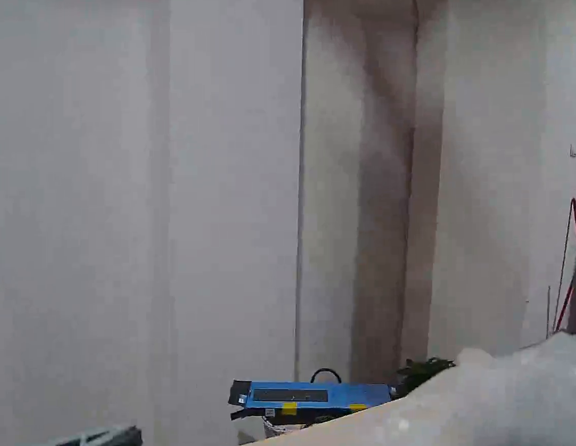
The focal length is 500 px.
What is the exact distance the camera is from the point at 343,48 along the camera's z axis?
7.175 feet

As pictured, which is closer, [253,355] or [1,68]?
[1,68]

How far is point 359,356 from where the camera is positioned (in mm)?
2402

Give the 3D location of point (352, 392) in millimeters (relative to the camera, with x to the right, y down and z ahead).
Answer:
(210, 551, 1573)

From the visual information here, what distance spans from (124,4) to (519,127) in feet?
6.607

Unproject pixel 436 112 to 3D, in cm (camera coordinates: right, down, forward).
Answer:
(68.4, -52.4, 231.1)

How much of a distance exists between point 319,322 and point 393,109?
1.059 metres

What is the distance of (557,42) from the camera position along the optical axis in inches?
122.40

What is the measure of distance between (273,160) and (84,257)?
28.87 inches

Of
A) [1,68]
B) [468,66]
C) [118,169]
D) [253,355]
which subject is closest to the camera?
[1,68]

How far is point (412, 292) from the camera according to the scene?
2.439 meters

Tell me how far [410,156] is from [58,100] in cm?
157.9

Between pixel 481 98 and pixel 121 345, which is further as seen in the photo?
pixel 481 98

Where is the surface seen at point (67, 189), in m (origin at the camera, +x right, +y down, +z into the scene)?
(-0.715, -0.119, 1.621)

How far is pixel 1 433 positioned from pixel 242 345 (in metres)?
0.874

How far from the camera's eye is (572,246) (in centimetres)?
344.3

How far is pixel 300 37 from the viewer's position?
6.025ft

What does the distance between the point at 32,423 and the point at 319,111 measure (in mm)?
1625

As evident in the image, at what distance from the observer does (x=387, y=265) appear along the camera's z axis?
2.442 metres

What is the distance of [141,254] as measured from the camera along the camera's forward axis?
176.4 centimetres

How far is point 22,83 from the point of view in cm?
153.1

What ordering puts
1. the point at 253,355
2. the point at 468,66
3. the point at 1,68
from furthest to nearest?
the point at 468,66 > the point at 253,355 > the point at 1,68

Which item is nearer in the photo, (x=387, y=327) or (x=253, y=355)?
(x=253, y=355)
